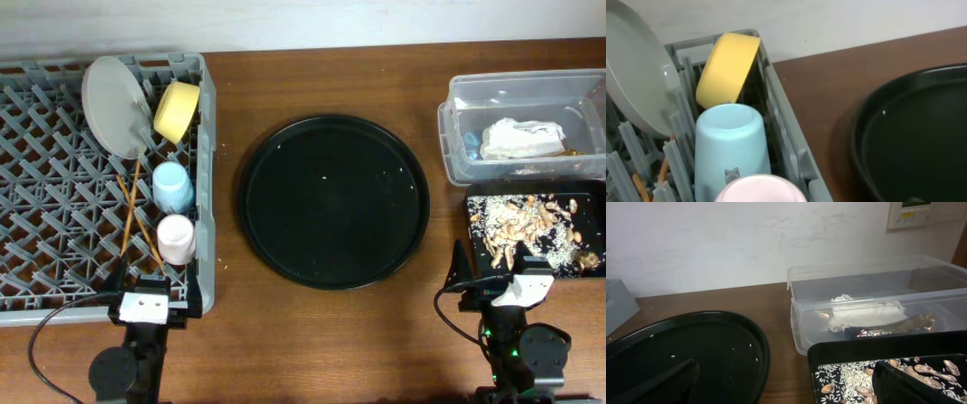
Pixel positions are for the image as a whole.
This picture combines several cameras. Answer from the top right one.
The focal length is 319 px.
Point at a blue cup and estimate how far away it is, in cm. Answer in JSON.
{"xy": [729, 148], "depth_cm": 24.9}
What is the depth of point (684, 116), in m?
0.383
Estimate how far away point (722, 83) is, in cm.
35.7
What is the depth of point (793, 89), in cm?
51.3
